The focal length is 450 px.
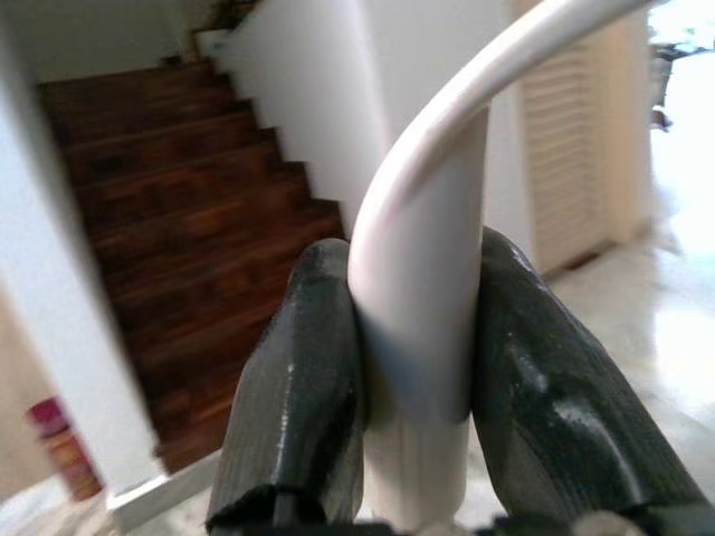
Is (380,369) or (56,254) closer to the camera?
(380,369)

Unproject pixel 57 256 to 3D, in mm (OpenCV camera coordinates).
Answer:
(-606, -5, 905)

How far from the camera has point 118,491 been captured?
3.360ft

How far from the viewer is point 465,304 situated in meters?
0.068

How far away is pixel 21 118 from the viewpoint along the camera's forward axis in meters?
0.894

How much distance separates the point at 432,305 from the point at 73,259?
41.03 inches

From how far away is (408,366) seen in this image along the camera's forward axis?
0.231 feet

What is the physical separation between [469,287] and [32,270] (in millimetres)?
1057

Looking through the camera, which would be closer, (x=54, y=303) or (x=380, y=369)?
(x=380, y=369)

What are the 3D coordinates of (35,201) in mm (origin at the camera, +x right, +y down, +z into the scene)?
(-640, -113, 889)

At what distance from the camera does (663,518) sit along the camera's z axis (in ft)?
0.263

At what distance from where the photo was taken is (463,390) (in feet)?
0.245

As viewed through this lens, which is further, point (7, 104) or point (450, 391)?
point (7, 104)

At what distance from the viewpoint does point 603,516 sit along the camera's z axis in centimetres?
8.3

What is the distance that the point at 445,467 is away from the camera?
0.083 meters

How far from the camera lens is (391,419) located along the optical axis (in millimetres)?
76

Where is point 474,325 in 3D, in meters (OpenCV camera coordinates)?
(0.018, 0.010, 0.070)

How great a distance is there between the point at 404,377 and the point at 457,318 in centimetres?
1.3

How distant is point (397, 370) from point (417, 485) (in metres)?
0.028

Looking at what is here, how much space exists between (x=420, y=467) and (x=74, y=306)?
1035 millimetres

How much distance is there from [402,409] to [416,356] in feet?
0.038
